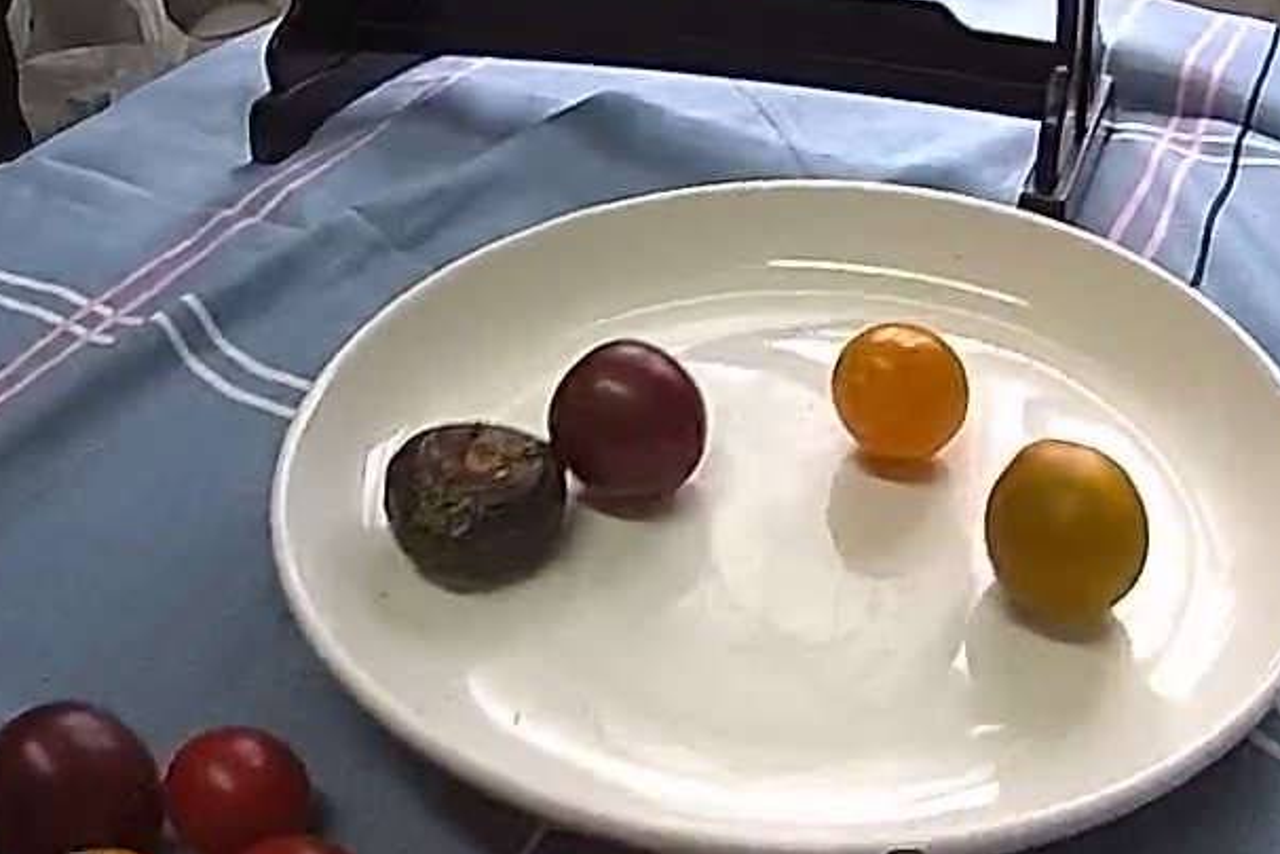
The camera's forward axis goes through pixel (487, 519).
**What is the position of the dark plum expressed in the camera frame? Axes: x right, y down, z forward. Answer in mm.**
(30, -29, 310)

